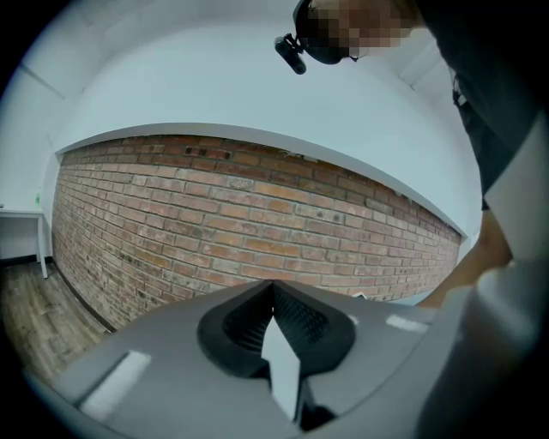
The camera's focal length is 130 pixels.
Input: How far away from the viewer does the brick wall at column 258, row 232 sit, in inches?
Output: Estimated at 20.2 inches.
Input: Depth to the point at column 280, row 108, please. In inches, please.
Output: I'd say 15.3 inches.
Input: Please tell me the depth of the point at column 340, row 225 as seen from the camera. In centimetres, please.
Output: It's 55.3 centimetres away.
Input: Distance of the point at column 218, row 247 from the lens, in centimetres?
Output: 49.5 centimetres from the camera.
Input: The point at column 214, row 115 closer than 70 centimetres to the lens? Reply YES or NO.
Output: YES
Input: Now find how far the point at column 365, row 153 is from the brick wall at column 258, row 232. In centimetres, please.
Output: approx 54.2 centimetres
